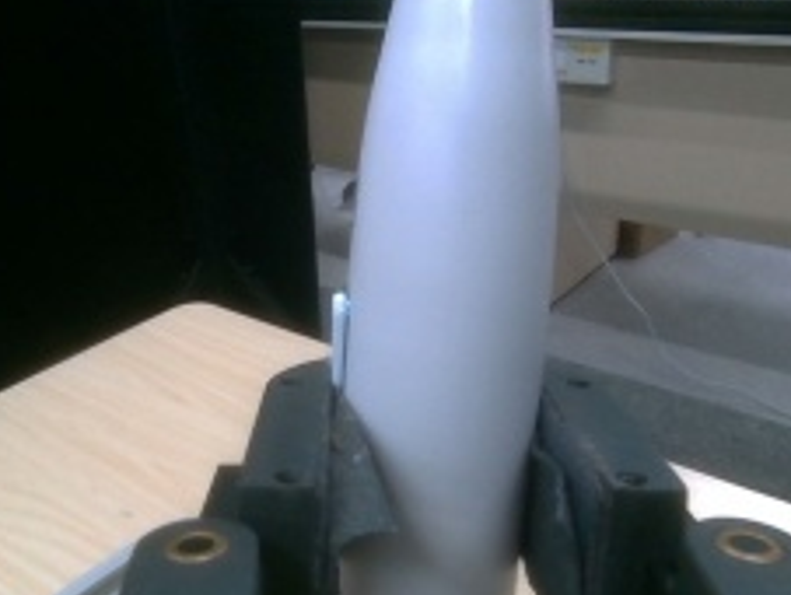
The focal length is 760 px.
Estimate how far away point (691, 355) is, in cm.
164.5
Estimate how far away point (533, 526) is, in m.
0.092
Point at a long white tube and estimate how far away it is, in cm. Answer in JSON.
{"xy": [456, 187], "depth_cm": 8.6}
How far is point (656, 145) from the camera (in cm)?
143.2
